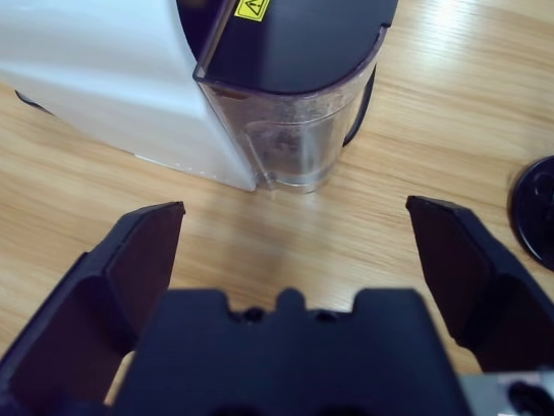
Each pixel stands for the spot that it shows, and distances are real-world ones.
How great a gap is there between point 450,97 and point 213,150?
0.24 metres

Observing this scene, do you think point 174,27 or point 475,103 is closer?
point 174,27

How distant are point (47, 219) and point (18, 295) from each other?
7.6cm

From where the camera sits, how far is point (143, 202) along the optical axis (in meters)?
0.30

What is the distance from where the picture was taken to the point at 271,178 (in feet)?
0.85

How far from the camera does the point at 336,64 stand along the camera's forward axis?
0.402ft

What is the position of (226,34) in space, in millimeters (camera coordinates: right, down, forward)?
(-21, -73, 130)

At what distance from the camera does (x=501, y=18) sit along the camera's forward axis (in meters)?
0.31

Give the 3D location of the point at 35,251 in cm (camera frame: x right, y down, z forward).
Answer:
(-23.5, 4.2, 30.0)

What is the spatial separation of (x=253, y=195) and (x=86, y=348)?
22.6cm

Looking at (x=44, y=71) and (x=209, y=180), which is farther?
(x=209, y=180)

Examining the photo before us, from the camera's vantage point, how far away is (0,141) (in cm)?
33.0

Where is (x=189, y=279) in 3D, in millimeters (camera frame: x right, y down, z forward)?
(-80, 66, 280)

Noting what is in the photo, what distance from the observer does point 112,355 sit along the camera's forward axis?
0.08 m

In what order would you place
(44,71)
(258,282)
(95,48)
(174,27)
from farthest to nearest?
(258,282) > (44,71) > (95,48) > (174,27)

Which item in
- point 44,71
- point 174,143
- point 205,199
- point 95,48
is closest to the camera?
point 95,48

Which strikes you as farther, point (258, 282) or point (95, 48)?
point (258, 282)

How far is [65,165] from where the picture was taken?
31.6cm

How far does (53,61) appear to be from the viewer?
15.5 cm

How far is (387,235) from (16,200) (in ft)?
1.21

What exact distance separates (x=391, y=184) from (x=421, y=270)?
0.273 ft

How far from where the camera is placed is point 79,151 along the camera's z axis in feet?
1.04

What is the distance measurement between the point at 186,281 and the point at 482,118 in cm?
32.1
